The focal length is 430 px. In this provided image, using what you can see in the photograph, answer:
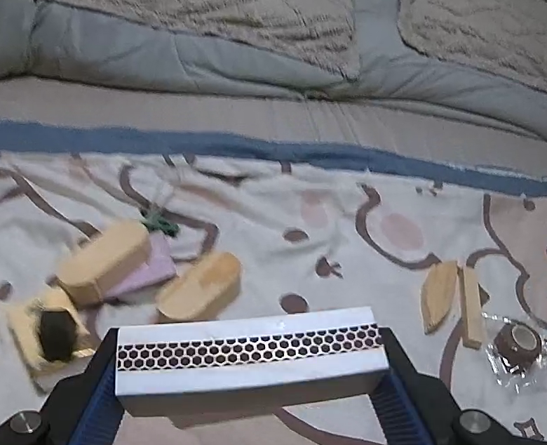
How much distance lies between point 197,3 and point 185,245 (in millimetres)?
492

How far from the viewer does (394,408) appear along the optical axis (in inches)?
3.64

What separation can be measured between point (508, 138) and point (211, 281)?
0.702 meters

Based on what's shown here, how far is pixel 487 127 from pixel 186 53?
0.595m

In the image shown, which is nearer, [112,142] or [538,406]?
[538,406]

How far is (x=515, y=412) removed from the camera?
30.3 centimetres

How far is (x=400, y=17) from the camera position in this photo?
81.7cm

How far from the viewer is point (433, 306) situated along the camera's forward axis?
1.231 ft

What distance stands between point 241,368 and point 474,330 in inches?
13.13

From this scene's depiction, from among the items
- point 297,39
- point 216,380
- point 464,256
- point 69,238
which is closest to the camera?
point 216,380

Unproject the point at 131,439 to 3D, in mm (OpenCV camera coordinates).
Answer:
(-94, 146, 254)

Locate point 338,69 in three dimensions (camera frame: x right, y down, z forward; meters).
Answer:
(0.117, -0.270, 0.729)

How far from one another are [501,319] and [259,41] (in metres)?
0.578

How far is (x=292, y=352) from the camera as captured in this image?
0.333 ft

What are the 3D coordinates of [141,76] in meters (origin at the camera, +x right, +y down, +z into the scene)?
(-0.218, -0.246, 0.670)

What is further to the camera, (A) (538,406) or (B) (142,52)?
(B) (142,52)

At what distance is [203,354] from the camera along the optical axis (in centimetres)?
9.9

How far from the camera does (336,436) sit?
0.278m

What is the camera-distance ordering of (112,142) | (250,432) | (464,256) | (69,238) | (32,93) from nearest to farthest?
(250,432)
(69,238)
(464,256)
(112,142)
(32,93)

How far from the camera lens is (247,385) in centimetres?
9.4

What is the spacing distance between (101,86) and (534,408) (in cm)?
75.8

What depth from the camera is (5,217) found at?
38.4cm

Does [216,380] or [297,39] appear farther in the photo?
[297,39]
